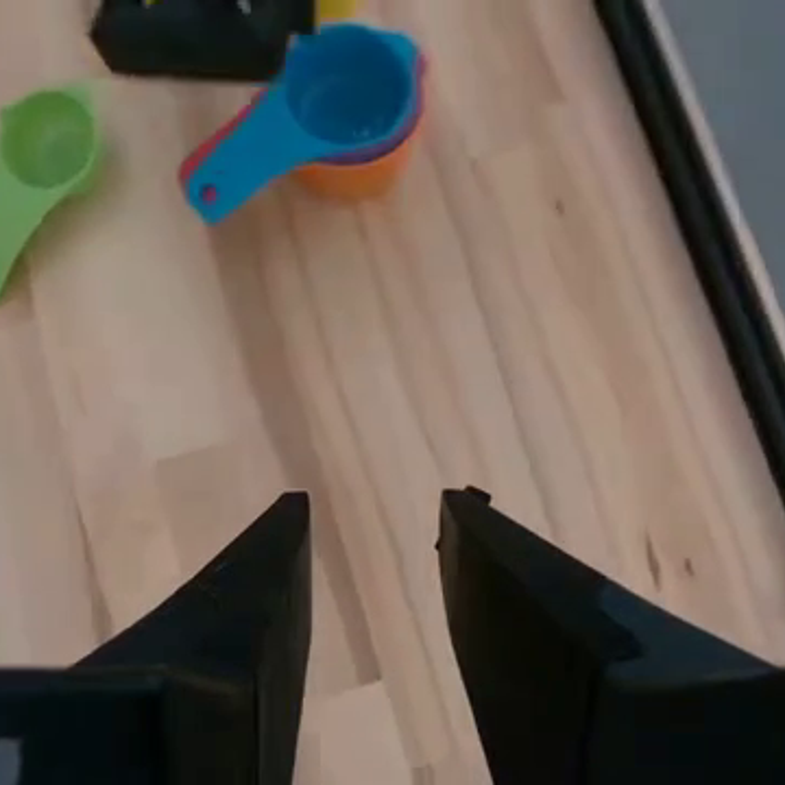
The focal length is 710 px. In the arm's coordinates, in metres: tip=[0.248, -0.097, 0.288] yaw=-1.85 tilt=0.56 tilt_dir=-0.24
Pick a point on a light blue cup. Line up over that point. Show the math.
Light blue cup: at (347, 99)
Going straight down, the gripper lands at: (346, 535)
Offset right in the picture ≈ 0.000 m
Offset up in the picture ≈ 0.231 m
Picture right, in the arm's axes = (cos(yaw), sin(yaw)) = (cos(-1.85), sin(-1.85)) = (-0.276, -0.961)
Picture up, in the arm's axes = (-sin(yaw), cos(yaw)) = (0.961, -0.276)
Move = offset right * picture right + offset up * picture up = 0.000 * (-0.276, -0.961) + 0.231 * (0.961, -0.276) = (0.222, -0.064) m
Target = tip + move = (0.248, -0.097) + (0.222, -0.064) = (0.470, -0.161) m
Length of the move = sqrt(0.222^2 + (-0.064)^2) = 0.231 m
Lined up already (within 0.02 m)? 0.231 >= 0.02, so no
